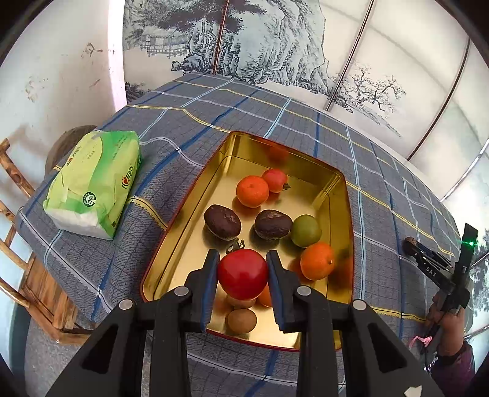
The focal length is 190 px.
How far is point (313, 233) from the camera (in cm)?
19.7
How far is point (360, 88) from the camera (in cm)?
53.4
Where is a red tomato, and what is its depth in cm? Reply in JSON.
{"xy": [242, 273], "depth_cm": 10.0}
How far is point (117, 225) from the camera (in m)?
0.179
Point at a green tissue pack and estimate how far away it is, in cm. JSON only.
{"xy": [92, 185], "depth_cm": 14.8}
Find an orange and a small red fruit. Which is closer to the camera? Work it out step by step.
Orange: at (252, 191), depth ≈ 21.6 cm
Small red fruit: at (275, 180), depth ≈ 24.0 cm
Compare the depths: 21.6 < 24.0
Closer: orange
